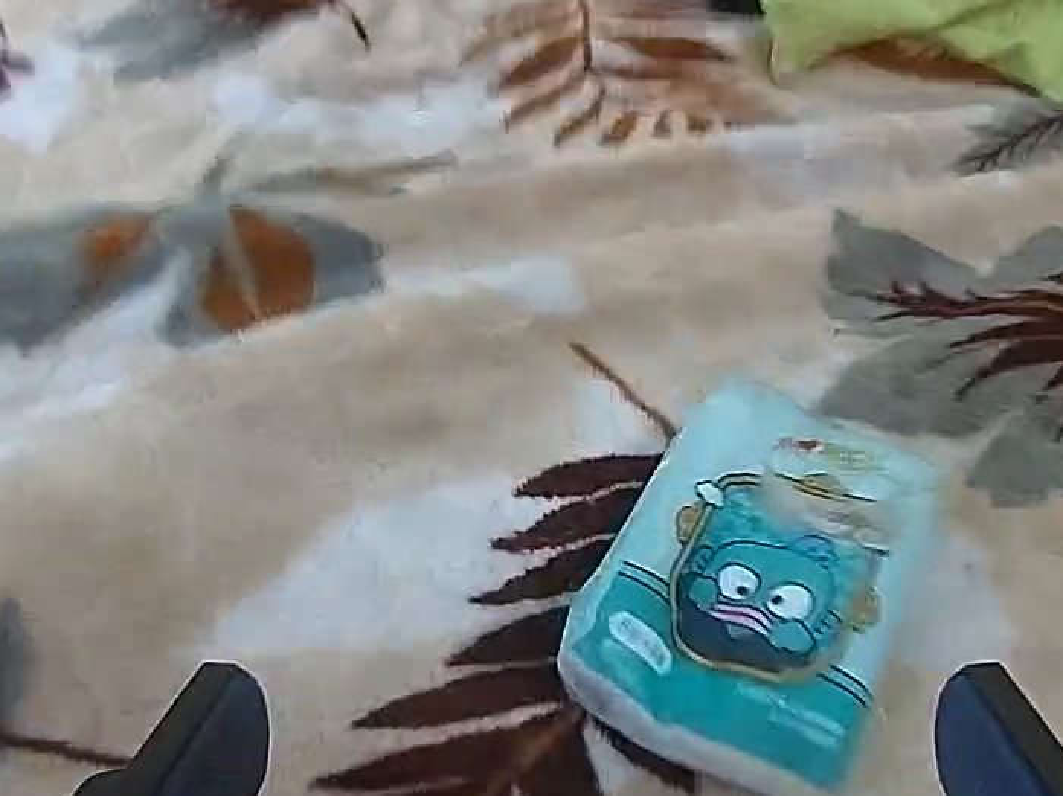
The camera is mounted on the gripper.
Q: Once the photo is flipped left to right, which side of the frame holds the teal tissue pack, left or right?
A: left
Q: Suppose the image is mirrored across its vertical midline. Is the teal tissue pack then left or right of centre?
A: left
